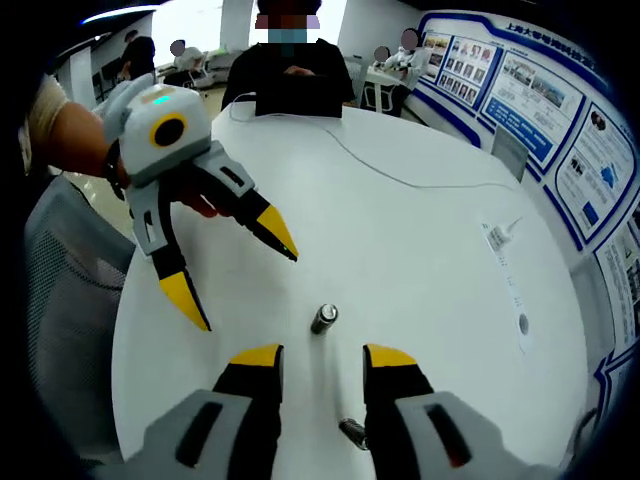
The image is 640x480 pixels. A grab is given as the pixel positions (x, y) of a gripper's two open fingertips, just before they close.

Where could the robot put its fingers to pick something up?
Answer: [[305, 312], [340, 333]]

